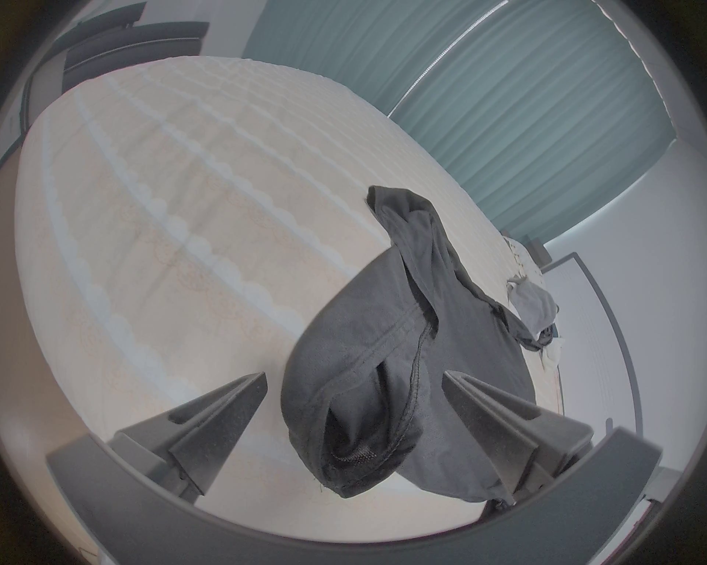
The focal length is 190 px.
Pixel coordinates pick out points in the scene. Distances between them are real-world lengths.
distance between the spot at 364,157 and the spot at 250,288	34.4 cm
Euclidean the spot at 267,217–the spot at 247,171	6.7 cm
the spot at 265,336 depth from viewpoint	11.5 cm
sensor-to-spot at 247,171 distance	16.6 cm
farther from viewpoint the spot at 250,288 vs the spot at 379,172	the spot at 379,172
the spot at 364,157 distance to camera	33.9 cm
